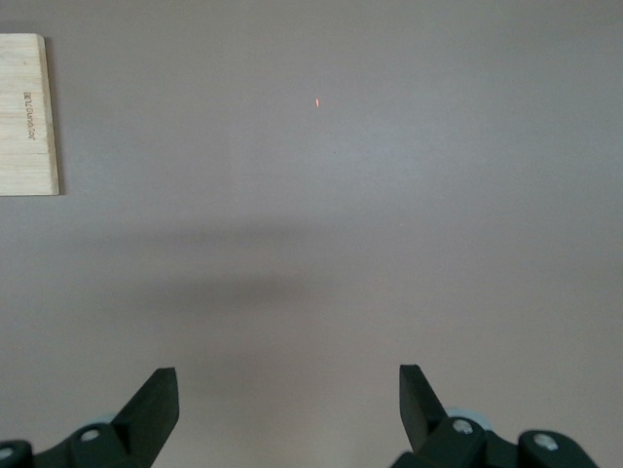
depth of pixel (466, 192) (meters)	0.60
estimated depth of pixel (499, 372) (meters)	0.64
pixel (167, 209) distance from viewpoint (meters)	0.61
depth reading for pixel (127, 173) (meters)	0.60
pixel (320, 313) depth estimate (meters)	0.63
Distance (pixel (499, 372), pixel (523, 296)) (meters)	0.14
